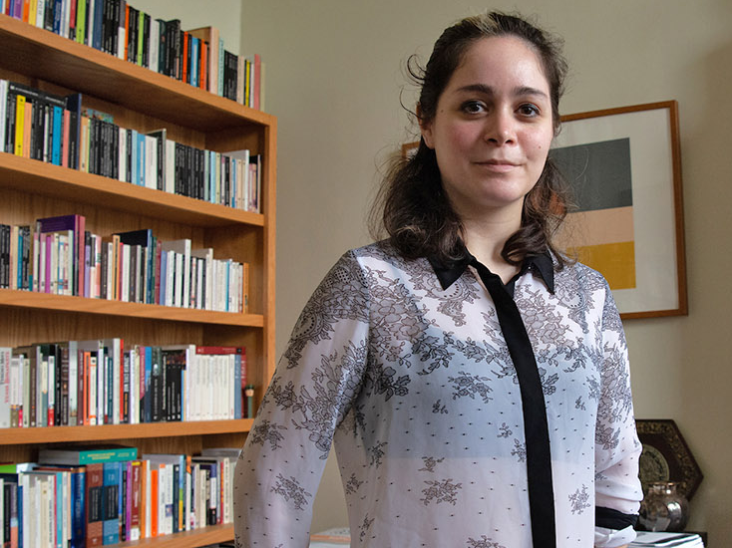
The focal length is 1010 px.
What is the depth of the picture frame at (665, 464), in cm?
285.9
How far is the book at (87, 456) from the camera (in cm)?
269.3
